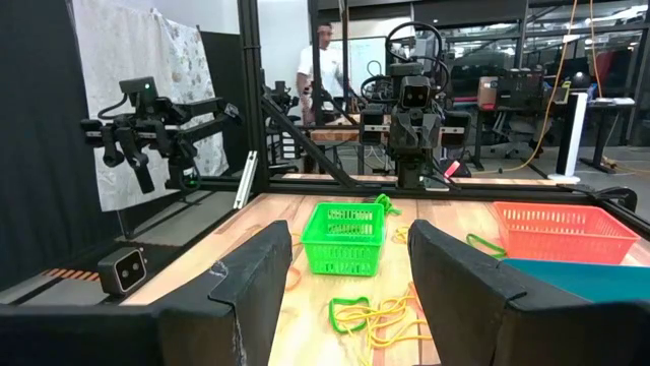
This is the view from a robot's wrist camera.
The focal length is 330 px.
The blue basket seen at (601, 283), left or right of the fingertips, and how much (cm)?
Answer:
The lateral move that lines the hand up with the blue basket seen at (601, 283) is 27.7 cm right.
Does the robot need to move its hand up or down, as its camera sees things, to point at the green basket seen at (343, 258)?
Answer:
In the wrist camera image, pointing straight at the green basket seen at (343, 258) requires the gripper to move down.
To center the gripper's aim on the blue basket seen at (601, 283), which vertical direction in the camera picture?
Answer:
In this camera frame, the fingers aim at the blue basket seen at (601, 283) once they move down.
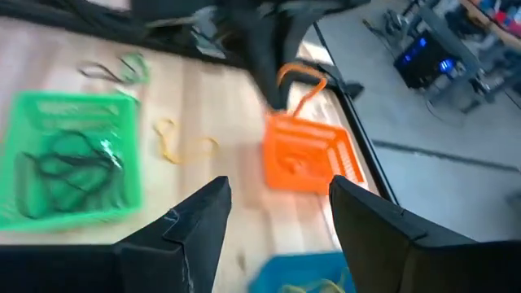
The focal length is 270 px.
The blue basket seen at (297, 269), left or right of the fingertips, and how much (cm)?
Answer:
The lateral move that lines the hand up with the blue basket seen at (297, 269) is 3.6 cm right.
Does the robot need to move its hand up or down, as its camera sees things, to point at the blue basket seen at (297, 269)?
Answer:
In the wrist camera image, pointing straight at the blue basket seen at (297, 269) requires the gripper to move down.
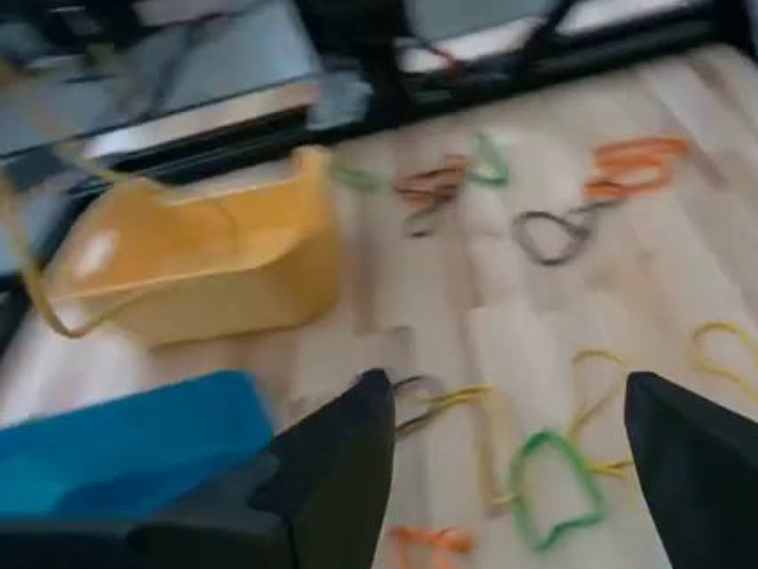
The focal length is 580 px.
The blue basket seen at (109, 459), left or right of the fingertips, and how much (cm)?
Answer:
The lateral move that lines the hand up with the blue basket is 24.0 cm left.
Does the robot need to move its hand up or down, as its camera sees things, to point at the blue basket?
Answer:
In the wrist camera image, pointing straight at the blue basket requires the gripper to move down.
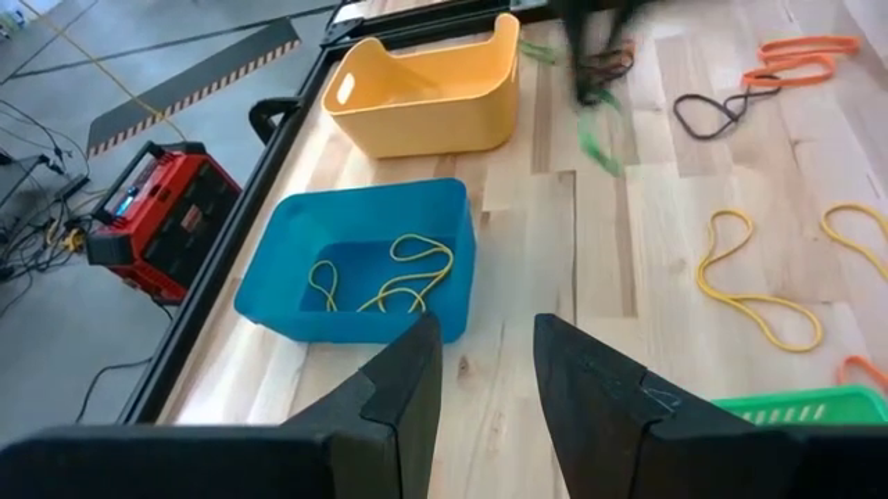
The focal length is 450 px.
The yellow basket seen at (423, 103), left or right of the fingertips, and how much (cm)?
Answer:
The lateral move that lines the hand up with the yellow basket seen at (423, 103) is 3.4 cm left.
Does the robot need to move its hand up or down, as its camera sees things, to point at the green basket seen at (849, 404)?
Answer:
In the wrist camera image, pointing straight at the green basket seen at (849, 404) requires the gripper to move down.
